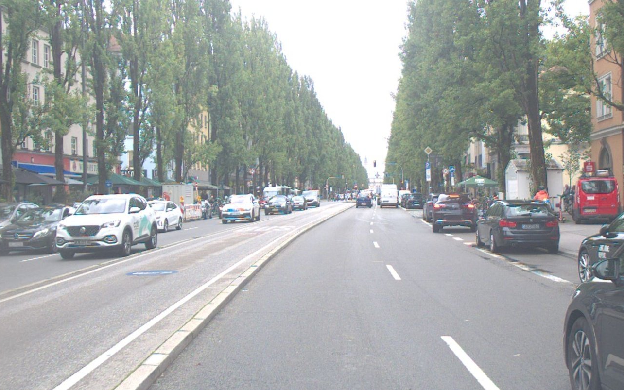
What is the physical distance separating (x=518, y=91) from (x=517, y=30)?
14.4ft

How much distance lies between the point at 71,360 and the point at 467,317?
5004 millimetres

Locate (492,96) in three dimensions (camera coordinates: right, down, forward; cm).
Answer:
(885, -460, 3839)

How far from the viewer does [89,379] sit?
6197 millimetres

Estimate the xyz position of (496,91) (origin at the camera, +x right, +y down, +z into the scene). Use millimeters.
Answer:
(8995, -4821, 38078)

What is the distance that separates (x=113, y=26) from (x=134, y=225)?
33568 mm

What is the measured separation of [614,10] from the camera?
22827 mm

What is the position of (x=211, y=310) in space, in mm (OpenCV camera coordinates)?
(-1263, 1383, 9887)

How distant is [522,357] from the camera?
7457 millimetres

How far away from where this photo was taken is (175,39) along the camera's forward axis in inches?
2599

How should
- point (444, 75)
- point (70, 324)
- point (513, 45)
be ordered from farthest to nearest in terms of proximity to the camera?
point (444, 75)
point (513, 45)
point (70, 324)

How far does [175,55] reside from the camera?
2637 inches

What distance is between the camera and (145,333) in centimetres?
827

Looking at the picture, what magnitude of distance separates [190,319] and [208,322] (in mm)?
207

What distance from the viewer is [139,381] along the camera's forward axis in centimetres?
618

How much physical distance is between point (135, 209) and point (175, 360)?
52.5 feet

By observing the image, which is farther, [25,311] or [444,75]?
[444,75]

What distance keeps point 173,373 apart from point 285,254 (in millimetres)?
13002

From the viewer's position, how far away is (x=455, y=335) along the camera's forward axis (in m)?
8.58

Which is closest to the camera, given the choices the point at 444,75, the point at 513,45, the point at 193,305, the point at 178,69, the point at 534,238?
the point at 193,305

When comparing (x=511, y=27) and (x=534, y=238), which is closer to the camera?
(x=534, y=238)

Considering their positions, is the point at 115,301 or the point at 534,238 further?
the point at 534,238

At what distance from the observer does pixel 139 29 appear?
61151 millimetres
